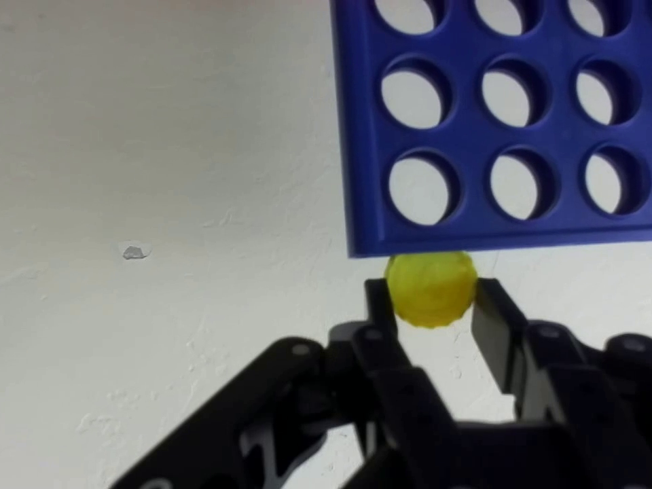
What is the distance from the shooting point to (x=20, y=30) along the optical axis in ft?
1.09

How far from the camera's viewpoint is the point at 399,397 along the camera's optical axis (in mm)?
93

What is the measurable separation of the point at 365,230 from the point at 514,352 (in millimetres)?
57

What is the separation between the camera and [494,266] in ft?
1.34

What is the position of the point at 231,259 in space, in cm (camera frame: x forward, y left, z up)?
(35.2, 6.6, -1.1)

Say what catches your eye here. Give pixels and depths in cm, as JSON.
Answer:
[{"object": "board", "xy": [566, 138], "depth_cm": 17.0}, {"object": "chip", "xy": [429, 290], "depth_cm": 16.3}]

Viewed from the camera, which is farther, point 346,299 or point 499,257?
point 499,257

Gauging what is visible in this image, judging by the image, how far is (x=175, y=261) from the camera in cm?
34.3

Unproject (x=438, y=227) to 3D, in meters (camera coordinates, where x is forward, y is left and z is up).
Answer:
(0.163, -0.037, 0.006)

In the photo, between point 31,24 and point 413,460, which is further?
point 31,24

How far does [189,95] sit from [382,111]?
231mm

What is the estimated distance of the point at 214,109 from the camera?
0.36 metres

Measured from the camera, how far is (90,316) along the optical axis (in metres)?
0.33

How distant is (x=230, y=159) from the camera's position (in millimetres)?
358

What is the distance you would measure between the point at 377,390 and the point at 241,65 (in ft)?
1.05

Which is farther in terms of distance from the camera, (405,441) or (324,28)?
(324,28)

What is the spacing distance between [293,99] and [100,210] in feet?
0.51

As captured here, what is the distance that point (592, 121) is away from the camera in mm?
172
